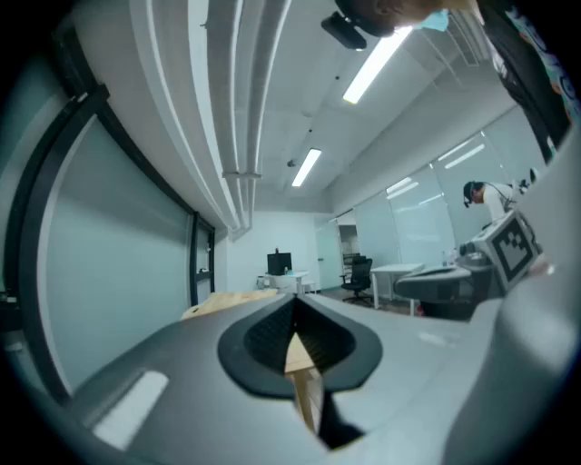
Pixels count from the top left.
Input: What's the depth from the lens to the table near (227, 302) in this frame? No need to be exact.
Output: Close to 108 cm.
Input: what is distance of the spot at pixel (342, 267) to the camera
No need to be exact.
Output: Around 429 cm.
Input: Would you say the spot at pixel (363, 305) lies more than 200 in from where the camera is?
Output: no
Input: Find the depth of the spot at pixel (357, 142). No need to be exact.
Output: I'd say 271 cm.
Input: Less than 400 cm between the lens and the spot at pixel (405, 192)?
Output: yes
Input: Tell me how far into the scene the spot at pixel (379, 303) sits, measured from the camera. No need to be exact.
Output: Approximately 237 cm.
